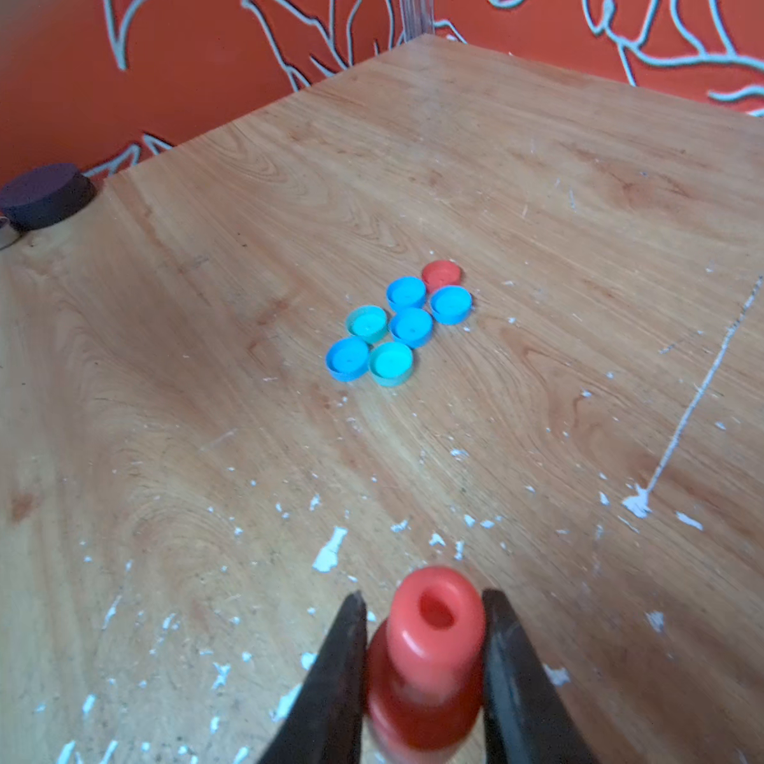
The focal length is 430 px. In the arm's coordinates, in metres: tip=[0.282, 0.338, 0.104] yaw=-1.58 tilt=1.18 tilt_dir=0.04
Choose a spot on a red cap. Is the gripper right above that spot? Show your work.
Red cap: pixel (441, 274)
Going straight down, the gripper lands at: (455, 681)
Offset right in the image ~ -0.001 m
Offset up in the image ~ 0.212 m
Image right, in the arm's axes = (cos(yaw), sin(yaw)) = (cos(-1.58), sin(-1.58)) = (-0.009, -1.000)
Image up, in the arm's axes = (-sin(yaw), cos(yaw)) = (1.000, -0.009)
Move = offset right * image right + offset up * image up = -0.001 * (-0.009, -1.000) + 0.212 * (1.000, -0.009) = (0.212, -0.001) m
Target = tip + move = (0.282, 0.338) + (0.212, -0.001) = (0.494, 0.337) m
Distance to move = sqrt(0.212**2 + (-0.001)**2) = 0.212 m
Lined up (within 0.02 m)? 0.212 >= 0.02, so no
